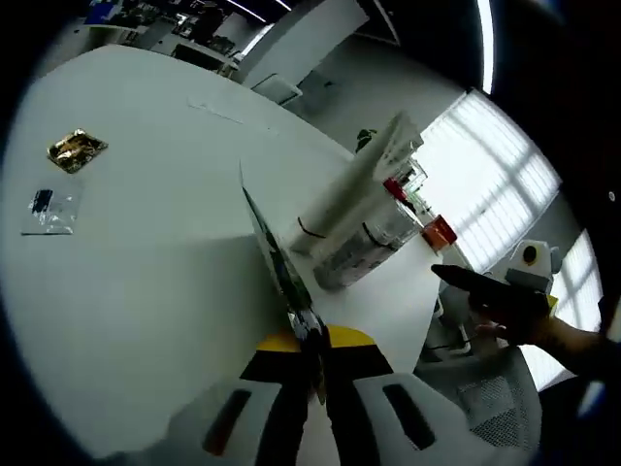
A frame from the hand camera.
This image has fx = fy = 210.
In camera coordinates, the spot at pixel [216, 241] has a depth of 6.7 inches.
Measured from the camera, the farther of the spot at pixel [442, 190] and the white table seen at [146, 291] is the spot at pixel [442, 190].
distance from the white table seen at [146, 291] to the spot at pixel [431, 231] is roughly 57.2 inches
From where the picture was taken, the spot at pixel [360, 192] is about 7.8 inches away.
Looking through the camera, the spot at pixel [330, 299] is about 8.8 inches away.
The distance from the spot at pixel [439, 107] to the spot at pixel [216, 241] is 116.0 inches.
